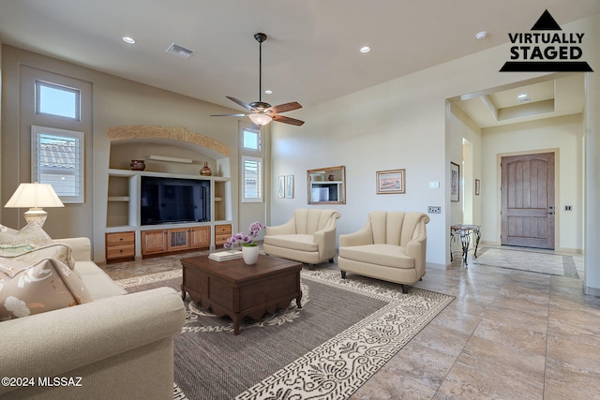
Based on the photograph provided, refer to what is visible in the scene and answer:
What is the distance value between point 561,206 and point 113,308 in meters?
8.17

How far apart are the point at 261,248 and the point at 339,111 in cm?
358

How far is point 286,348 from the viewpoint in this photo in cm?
207

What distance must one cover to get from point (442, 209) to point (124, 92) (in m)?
5.89

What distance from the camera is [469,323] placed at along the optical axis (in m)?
2.48

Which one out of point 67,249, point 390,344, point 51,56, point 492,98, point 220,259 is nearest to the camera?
point 67,249

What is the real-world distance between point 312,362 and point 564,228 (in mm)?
6973

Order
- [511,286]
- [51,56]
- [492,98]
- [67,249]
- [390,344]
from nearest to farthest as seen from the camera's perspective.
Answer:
[67,249]
[390,344]
[511,286]
[51,56]
[492,98]

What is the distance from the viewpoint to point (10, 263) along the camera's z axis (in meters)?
1.20

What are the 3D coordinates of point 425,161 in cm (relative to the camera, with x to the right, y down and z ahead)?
(209, -64, 452)

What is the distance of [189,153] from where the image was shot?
624 centimetres

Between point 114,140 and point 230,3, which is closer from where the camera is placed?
point 230,3

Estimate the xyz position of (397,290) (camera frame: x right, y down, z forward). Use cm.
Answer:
(122, 113, 336)

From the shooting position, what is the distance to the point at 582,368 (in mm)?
1841

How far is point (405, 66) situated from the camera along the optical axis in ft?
14.4

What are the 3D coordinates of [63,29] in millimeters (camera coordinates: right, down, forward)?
(-3024, -2180, 3457)

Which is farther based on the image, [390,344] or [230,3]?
[230,3]

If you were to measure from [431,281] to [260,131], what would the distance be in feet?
17.7

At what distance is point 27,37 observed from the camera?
363cm

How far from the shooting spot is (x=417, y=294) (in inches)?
127

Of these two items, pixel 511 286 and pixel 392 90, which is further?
pixel 392 90

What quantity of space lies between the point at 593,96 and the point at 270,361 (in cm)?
446

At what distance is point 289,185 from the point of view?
686 cm
